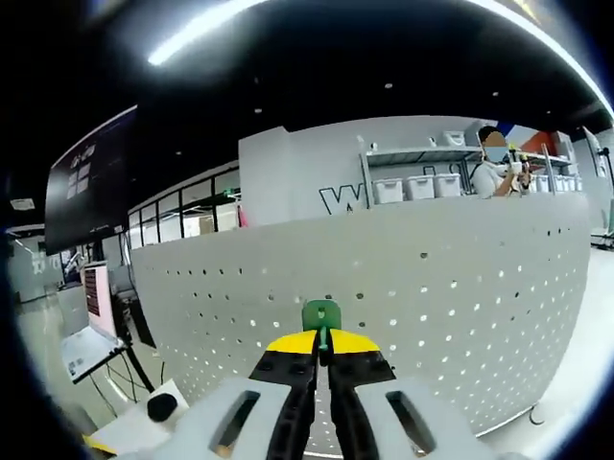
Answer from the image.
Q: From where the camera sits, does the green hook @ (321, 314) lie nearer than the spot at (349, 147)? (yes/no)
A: yes
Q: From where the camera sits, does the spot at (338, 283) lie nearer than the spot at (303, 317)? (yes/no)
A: no
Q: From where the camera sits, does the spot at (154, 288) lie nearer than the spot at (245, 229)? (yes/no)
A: no
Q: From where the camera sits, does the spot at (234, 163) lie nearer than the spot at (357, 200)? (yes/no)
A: no
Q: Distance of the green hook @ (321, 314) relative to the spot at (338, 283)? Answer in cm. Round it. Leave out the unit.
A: 4
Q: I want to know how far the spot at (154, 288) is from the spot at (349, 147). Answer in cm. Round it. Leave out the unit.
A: 273
